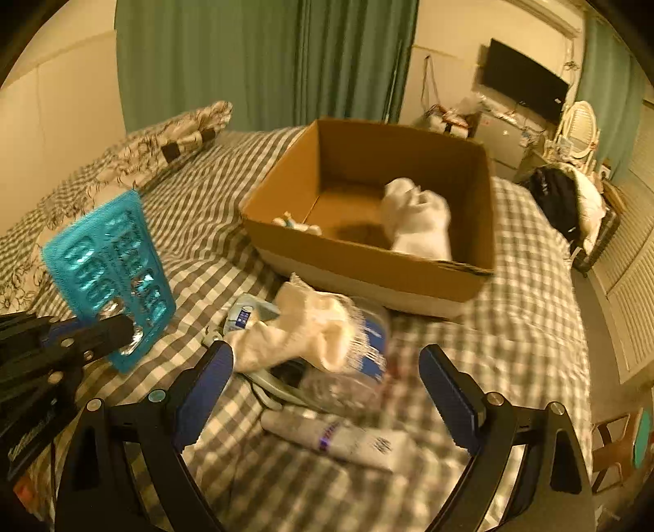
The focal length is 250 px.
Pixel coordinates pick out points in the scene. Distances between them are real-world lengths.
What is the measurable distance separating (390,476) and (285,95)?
2.27 metres

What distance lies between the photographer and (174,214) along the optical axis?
35.4 cm

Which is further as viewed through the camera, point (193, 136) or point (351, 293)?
point (193, 136)

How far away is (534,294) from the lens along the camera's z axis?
0.715ft

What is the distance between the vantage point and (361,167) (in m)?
0.33

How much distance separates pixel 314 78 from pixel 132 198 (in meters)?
2.23

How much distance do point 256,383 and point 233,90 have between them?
1555mm

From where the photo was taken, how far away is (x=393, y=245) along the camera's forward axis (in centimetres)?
20.5

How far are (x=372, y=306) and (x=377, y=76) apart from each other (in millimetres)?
2126

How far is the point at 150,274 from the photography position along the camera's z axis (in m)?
0.14

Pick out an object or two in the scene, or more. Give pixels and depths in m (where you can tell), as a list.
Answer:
- open cardboard box (368, 266): 0.192 m
- small white packet (245, 314): 0.191 m
- white tube (347, 442): 0.138 m
- white lacy sock (305, 327): 0.140 m
- clear plastic bottle (347, 385)
- white cloth (417, 221): 0.219 m

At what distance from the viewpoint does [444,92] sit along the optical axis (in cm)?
139.3

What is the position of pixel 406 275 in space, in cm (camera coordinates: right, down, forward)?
(6.0, 0.1, 18.4)

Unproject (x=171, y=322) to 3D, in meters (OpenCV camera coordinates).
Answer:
(-0.131, 0.041, 0.180)

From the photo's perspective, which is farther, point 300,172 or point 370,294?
point 300,172

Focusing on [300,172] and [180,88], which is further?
[180,88]

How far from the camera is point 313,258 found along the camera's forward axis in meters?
0.21

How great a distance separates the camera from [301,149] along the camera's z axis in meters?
0.28
